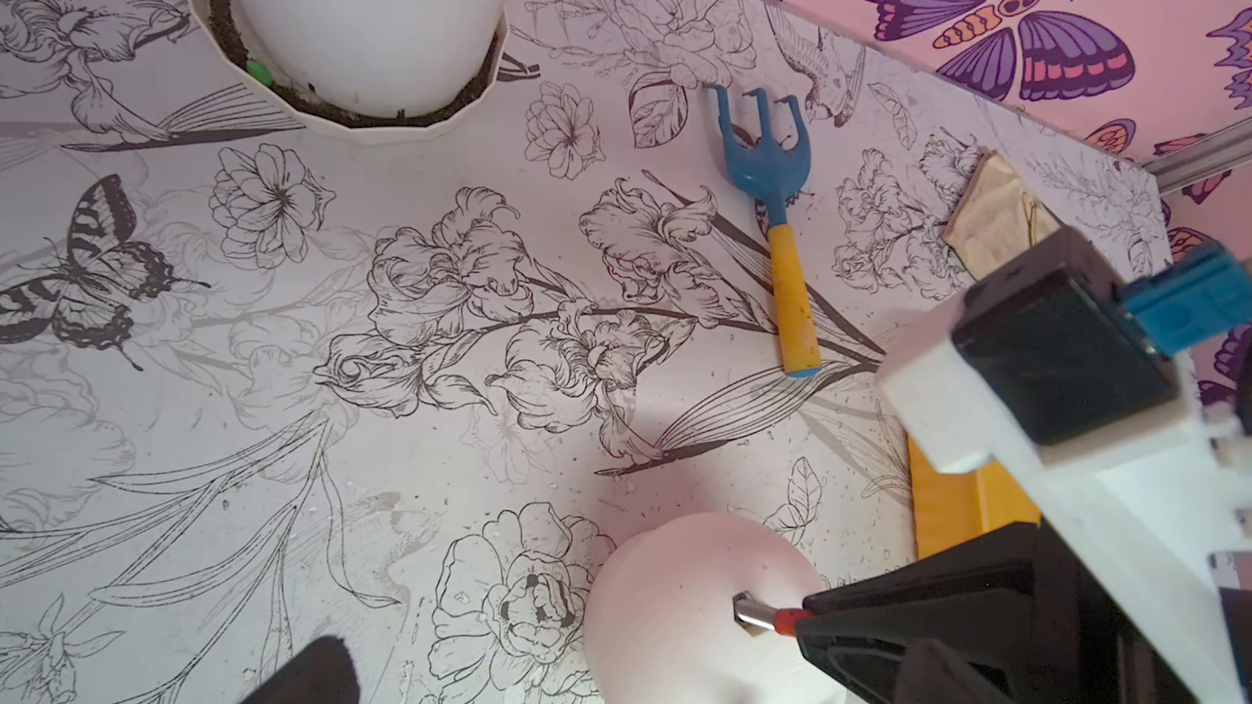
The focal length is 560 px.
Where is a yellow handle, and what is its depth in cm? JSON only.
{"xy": [798, 334], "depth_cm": 38.6}
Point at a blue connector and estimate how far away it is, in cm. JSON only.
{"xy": [1203, 296], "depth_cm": 9.9}
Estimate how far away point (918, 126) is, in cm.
52.5
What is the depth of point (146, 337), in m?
0.258
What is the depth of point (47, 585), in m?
0.228
